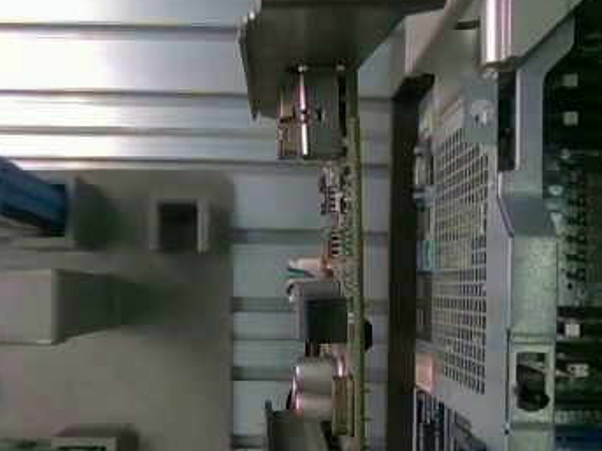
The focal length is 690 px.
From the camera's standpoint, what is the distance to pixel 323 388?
14.8 centimetres

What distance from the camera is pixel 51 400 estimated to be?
383 mm

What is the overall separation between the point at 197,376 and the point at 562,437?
0.206m

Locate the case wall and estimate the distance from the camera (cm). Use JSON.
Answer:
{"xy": [460, 251], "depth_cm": 30.1}

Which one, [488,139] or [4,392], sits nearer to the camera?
[488,139]

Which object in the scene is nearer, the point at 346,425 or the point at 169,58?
the point at 346,425

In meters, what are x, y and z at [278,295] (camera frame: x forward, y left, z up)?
(0.399, 0.013, -0.041)

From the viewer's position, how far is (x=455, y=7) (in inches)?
10.75

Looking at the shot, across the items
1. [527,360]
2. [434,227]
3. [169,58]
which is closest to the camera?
[527,360]

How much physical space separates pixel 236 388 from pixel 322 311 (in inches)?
10.32

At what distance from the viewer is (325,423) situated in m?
0.146

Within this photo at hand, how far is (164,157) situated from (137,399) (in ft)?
0.462

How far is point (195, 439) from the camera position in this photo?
1.264 feet

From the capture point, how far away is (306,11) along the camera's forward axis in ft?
0.364

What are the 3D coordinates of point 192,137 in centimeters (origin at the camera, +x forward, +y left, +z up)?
(40.7, 6.4, 5.1)

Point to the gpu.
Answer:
(350, 288)

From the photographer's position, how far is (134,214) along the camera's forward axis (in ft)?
1.299

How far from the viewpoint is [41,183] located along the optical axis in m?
0.327

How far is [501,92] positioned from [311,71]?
0.474 ft
